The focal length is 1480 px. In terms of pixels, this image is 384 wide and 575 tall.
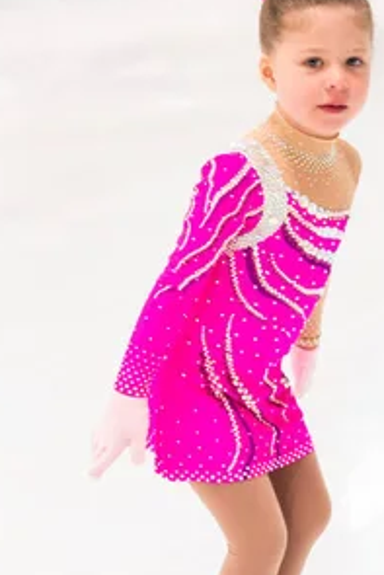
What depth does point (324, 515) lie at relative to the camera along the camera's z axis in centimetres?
158

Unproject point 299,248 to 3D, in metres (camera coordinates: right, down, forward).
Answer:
(0.10, -0.04, 1.43)

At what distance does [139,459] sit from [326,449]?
0.99 m

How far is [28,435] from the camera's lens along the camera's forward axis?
258 centimetres

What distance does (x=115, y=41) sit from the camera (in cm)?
840

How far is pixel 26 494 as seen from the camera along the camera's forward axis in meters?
2.33

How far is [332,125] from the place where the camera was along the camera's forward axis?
1.41 meters

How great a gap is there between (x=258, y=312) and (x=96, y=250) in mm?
2333

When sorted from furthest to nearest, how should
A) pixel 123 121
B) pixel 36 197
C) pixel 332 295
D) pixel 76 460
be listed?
pixel 123 121 > pixel 36 197 > pixel 332 295 > pixel 76 460

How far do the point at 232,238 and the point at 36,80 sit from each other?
19.5 feet

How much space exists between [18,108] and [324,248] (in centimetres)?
510

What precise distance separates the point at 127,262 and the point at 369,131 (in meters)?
1.69

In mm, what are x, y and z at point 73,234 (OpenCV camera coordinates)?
(-316, -140, 3968)

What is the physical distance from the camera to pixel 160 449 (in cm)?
146

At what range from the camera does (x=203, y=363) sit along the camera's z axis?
57.5 inches

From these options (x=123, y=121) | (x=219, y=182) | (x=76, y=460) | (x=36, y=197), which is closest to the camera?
(x=219, y=182)

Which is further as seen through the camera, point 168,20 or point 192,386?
point 168,20

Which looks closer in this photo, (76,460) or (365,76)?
(365,76)

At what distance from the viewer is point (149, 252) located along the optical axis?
12.1 ft

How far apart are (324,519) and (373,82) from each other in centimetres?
466

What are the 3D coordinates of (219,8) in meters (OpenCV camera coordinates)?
(0.17, -1.77, 9.47)

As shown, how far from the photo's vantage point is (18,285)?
352 centimetres

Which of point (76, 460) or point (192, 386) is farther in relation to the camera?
point (76, 460)
